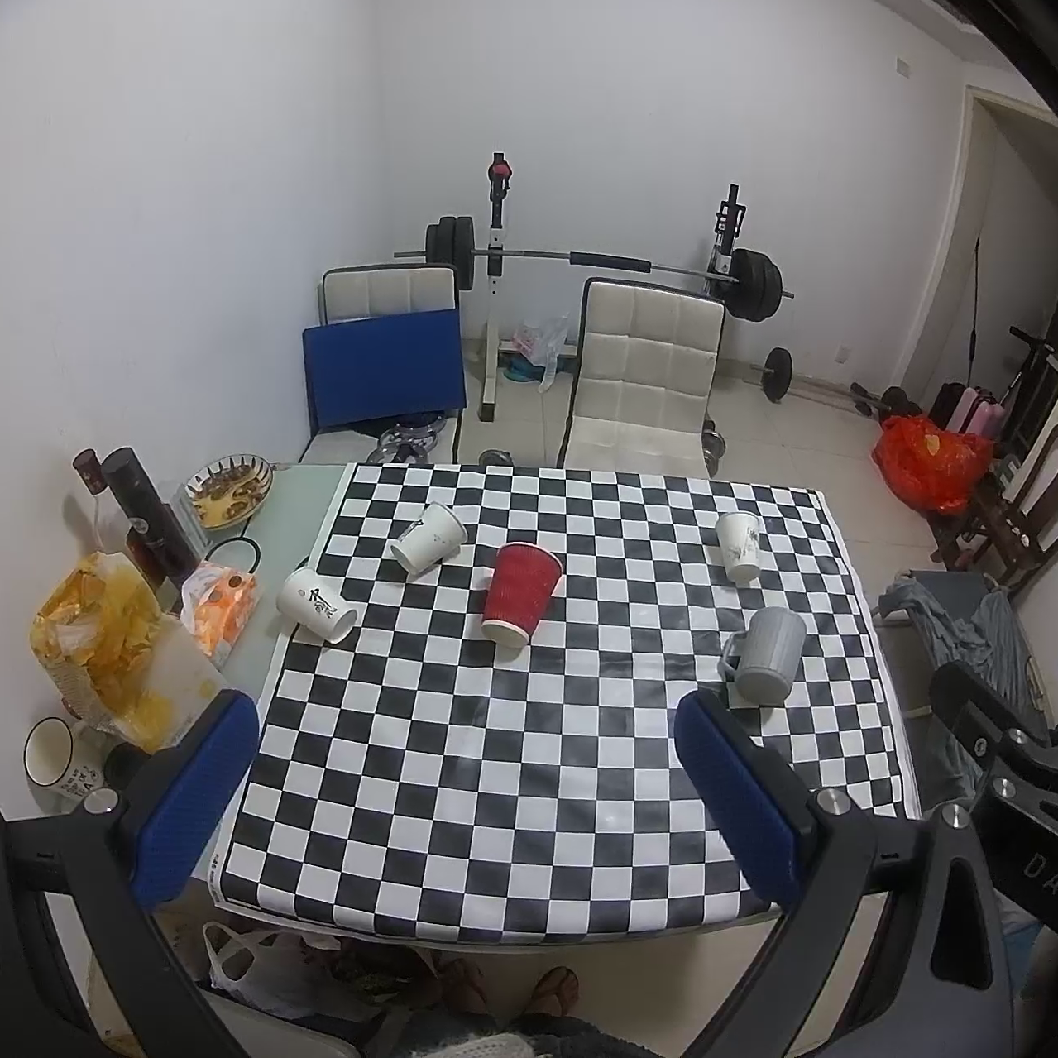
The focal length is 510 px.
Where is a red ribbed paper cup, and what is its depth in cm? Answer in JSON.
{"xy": [526, 574], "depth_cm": 61.7}
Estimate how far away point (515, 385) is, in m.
2.311
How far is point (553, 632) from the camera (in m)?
0.640
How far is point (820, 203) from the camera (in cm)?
155.8
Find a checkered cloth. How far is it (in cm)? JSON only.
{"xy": [439, 787], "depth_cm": 51.3}
